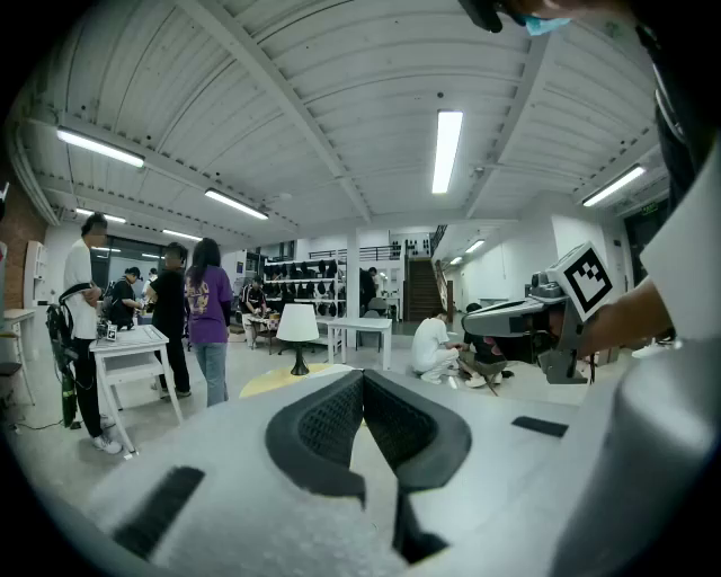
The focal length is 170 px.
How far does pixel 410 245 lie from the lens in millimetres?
4673

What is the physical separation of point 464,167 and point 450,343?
2448mm

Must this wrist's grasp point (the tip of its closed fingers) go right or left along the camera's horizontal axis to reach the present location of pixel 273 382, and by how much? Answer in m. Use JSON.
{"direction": "left", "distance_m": 0.415}

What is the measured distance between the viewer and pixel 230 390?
155.1 centimetres

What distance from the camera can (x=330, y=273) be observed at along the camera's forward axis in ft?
11.132

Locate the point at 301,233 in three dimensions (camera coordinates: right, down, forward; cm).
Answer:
(-157.0, -141.9, 427.0)

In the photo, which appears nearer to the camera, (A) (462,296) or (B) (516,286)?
(B) (516,286)

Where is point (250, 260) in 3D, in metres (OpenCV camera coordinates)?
(-3.860, -0.929, 5.346)

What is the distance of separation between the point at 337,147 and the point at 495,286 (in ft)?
15.524

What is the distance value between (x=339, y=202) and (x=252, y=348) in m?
3.449

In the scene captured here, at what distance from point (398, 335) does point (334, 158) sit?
4.047m

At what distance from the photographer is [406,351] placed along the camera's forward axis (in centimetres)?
323.4

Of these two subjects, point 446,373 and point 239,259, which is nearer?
point 446,373

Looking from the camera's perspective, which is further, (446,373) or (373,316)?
(373,316)

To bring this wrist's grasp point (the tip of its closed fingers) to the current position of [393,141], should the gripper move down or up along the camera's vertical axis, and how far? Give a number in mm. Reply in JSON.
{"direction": "up", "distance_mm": 1811}

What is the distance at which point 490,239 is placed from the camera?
397.7 cm

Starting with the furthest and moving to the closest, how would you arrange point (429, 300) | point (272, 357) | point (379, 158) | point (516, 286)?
point (429, 300) > point (516, 286) > point (272, 357) > point (379, 158)

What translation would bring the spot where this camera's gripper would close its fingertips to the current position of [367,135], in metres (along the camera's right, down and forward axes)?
(0.075, -1.814, 1.479)

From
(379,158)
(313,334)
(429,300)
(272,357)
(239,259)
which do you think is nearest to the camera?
(313,334)

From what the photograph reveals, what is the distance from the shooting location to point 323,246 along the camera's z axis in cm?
489.2

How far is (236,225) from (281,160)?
9.561 ft

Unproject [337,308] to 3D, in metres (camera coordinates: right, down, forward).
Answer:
(-0.457, 0.414, 3.313)

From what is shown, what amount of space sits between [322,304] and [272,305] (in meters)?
1.269

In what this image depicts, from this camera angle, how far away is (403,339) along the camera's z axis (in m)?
3.995

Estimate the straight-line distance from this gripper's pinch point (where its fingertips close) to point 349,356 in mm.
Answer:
3150

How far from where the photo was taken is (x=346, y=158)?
197.4cm

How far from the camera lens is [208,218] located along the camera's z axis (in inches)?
123.34
